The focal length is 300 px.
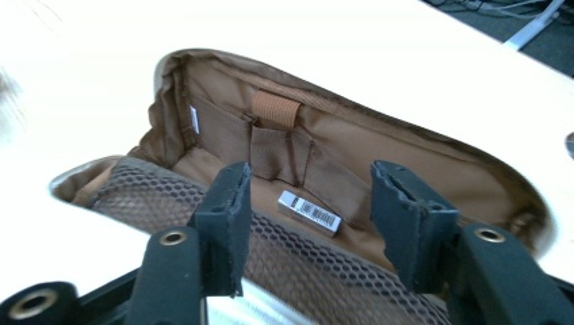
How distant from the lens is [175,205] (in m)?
0.151

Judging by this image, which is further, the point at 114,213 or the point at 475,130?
the point at 475,130

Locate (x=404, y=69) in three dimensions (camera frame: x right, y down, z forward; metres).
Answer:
(0.121, -0.095, 0.301)

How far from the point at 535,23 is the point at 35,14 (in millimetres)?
2120

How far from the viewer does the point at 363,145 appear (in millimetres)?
149

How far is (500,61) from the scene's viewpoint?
0.316 m

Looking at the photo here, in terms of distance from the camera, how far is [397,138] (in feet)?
0.458

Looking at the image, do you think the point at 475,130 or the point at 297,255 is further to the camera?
the point at 475,130

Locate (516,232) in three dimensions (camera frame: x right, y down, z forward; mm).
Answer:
(109, 33, 138)

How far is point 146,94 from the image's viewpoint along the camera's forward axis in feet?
0.865

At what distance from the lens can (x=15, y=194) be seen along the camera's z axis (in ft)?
0.688

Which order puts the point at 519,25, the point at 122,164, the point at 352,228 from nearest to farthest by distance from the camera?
the point at 122,164
the point at 352,228
the point at 519,25

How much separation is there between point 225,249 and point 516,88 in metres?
0.346

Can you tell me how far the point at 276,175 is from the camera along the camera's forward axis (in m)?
0.204

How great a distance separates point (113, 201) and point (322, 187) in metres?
0.117

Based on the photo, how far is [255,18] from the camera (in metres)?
0.331

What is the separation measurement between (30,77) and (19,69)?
0.017 metres

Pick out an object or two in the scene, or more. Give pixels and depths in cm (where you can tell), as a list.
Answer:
- small barcode label (309,211): 19.5 cm
- mesh pocket (284,264)
